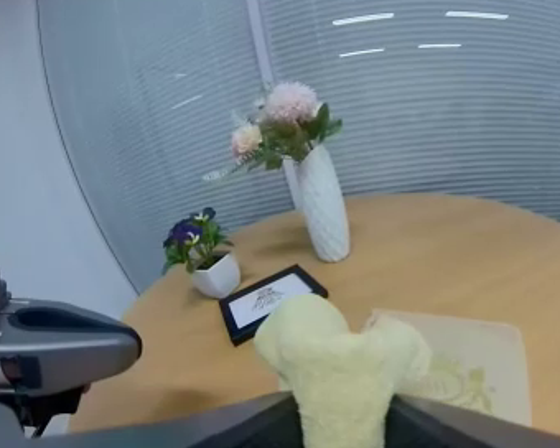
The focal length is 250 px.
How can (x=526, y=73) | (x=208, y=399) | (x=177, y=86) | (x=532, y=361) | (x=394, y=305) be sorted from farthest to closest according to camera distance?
1. (x=177, y=86)
2. (x=526, y=73)
3. (x=394, y=305)
4. (x=208, y=399)
5. (x=532, y=361)

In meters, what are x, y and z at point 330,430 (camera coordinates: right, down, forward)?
(0.014, 0.076, 0.072)

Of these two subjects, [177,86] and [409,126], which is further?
[177,86]

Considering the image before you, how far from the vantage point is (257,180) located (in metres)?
0.900

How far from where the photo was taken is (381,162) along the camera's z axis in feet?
2.503

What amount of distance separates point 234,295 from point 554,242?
59.8 centimetres

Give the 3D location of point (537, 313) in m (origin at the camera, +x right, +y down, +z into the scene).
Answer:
(0.306, 0.099, 0.183)

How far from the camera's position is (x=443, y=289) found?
11.27 inches

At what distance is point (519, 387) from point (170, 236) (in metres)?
0.485

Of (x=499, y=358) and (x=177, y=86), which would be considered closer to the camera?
(x=499, y=358)

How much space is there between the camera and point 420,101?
0.655 meters

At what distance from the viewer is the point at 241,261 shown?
1.857 ft

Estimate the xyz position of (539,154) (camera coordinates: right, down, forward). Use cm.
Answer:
(84.0, -29.1, 55.4)

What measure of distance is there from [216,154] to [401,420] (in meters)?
0.938

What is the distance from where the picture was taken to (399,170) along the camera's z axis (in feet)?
2.468

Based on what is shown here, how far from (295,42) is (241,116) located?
28.3cm

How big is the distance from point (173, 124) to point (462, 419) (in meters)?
1.057

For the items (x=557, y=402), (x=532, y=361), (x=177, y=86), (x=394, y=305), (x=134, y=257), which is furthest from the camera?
(x=134, y=257)

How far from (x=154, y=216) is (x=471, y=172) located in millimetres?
1254

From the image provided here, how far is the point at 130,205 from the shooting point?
111.7cm

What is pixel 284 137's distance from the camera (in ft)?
1.248

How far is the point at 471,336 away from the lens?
0.527 feet
